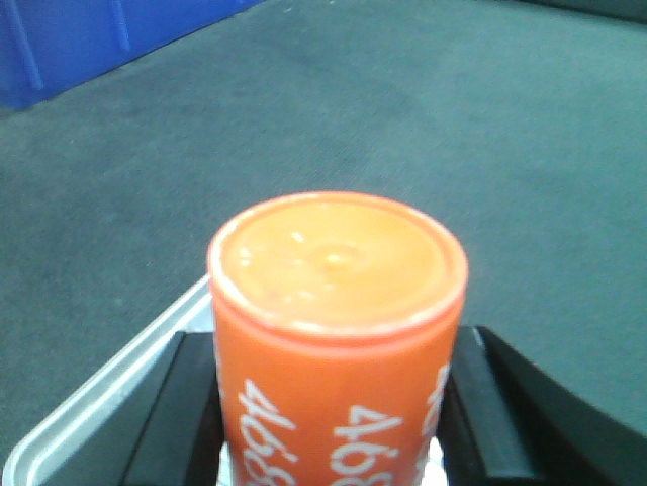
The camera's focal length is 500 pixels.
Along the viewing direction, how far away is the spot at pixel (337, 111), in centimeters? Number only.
45.1
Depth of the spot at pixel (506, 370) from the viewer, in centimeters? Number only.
9.0
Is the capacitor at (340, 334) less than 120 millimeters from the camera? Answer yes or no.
Yes
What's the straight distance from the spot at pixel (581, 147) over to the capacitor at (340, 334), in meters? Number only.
0.428
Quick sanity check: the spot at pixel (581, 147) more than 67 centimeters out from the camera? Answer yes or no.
No
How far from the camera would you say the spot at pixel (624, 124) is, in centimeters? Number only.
46.5
